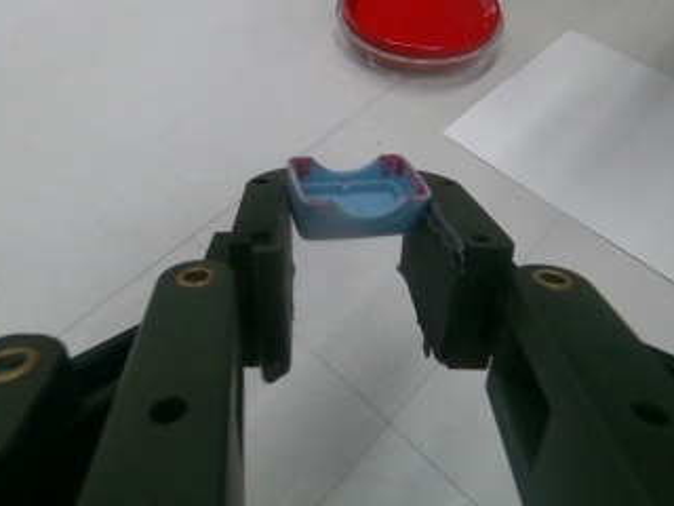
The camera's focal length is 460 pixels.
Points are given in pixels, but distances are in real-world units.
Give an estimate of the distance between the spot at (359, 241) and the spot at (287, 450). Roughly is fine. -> The distance is about 0.07 metres.
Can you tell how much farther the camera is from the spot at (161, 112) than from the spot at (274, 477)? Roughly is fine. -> My estimate is 0.07 metres.
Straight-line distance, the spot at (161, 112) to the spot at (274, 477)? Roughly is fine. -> Around 0.15 metres, point to point.
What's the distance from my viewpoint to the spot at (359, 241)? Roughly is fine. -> The depth is 0.17 metres.
